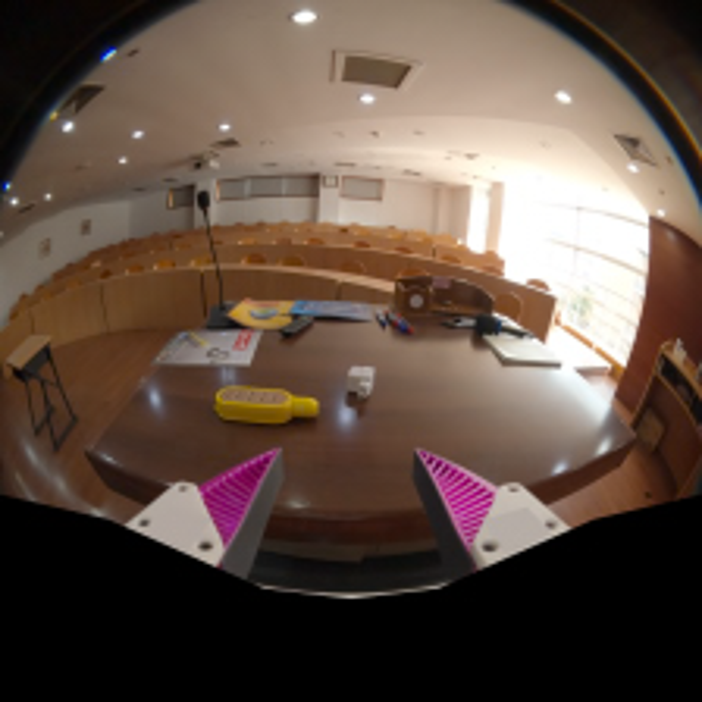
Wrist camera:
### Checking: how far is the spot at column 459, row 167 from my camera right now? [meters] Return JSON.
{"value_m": 3.902}

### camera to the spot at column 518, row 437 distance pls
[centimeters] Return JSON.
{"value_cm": 42.2}

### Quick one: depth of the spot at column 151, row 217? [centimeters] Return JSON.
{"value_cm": 585.9}

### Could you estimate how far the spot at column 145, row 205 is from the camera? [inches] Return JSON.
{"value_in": 220.5}

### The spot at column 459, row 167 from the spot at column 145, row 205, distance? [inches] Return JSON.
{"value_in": 336.3}

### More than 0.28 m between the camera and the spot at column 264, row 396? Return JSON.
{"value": true}

